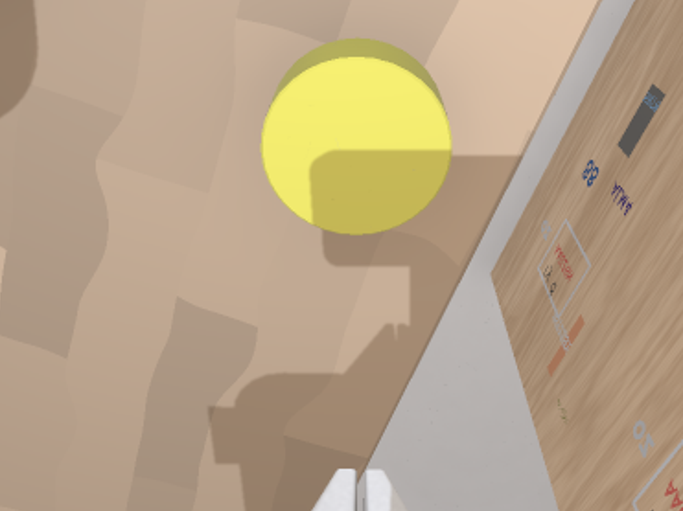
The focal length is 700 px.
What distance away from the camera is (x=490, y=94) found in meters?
0.206

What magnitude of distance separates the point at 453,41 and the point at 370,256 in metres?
0.076

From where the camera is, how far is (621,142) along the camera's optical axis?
75.6 cm

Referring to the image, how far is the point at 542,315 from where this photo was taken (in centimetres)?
82.3

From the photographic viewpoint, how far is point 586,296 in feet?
2.409

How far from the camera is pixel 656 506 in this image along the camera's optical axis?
1.770 ft

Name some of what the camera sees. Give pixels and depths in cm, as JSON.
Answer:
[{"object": "cylinder", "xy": [356, 138], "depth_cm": 19.2}]

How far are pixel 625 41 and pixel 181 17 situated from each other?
2.463 feet

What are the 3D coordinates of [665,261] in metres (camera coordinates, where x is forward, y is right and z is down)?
(0.617, 0.286, 0.006)

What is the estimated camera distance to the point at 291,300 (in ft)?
0.810

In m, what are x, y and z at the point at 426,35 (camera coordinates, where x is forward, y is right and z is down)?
(0.198, 0.024, -0.063)

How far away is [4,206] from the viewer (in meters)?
0.231

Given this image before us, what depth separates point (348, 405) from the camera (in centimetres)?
27.2
